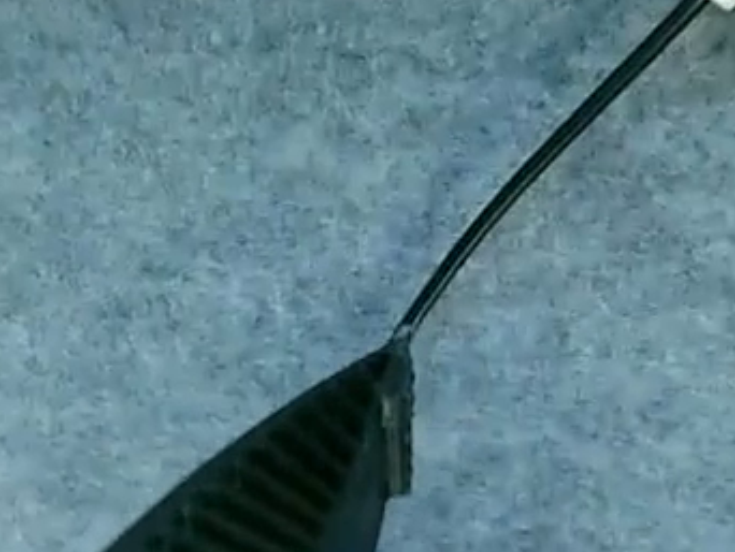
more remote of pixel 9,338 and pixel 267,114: Pixel 9,338.
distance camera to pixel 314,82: 0.193m.
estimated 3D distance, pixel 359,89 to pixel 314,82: 0.010m.
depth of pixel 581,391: 0.185m.
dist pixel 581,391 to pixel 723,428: 0.027m.
